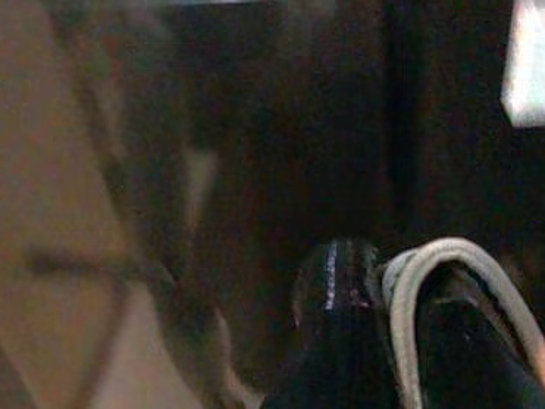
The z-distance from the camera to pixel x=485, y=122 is 9.4 inches.
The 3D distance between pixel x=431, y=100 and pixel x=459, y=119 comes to 0.6 inches.
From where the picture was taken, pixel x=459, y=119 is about 9.4 inches away.
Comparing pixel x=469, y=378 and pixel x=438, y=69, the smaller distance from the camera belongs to pixel x=469, y=378.
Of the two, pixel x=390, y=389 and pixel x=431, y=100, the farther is pixel x=431, y=100.
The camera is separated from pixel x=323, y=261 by 3.2 inches.
